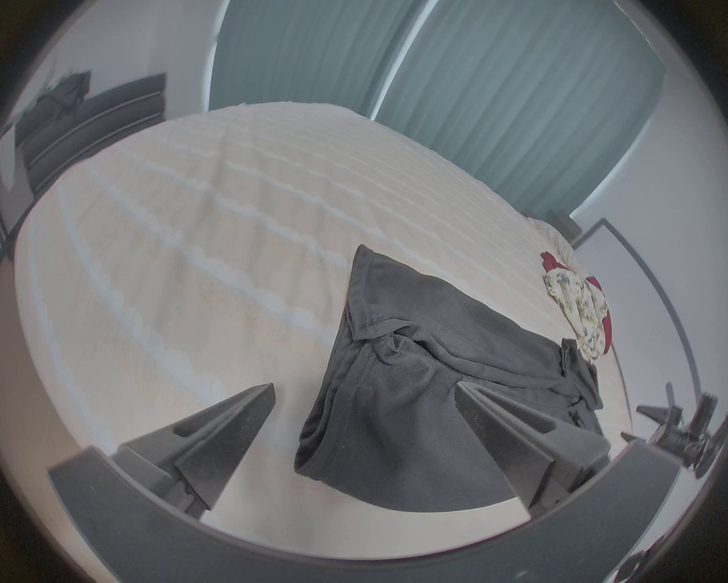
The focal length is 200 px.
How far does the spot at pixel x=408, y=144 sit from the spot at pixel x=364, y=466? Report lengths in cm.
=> Measured in 3D, the distance from the spot at pixel x=364, y=466 to the spot at pixel x=408, y=144 is 103.9 cm.
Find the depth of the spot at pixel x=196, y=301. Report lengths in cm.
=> The spot at pixel x=196, y=301 has a depth from the camera of 12.2 cm.
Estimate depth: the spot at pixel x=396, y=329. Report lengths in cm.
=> The camera is separated from the spot at pixel x=396, y=329 by 14.7 cm.
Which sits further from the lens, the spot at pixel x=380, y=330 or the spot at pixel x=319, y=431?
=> Given the spot at pixel x=319, y=431 and the spot at pixel x=380, y=330, the farther one from the lens is the spot at pixel x=380, y=330.
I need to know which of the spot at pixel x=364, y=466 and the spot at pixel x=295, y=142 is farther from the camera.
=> Between the spot at pixel x=364, y=466 and the spot at pixel x=295, y=142, the one lying at greater depth is the spot at pixel x=295, y=142.
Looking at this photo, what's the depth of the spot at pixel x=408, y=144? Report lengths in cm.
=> The spot at pixel x=408, y=144 sits 75.9 cm from the camera.
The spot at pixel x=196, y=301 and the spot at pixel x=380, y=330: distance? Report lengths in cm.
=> The distance separating the spot at pixel x=196, y=301 and the spot at pixel x=380, y=330 is roughly 14.1 cm.
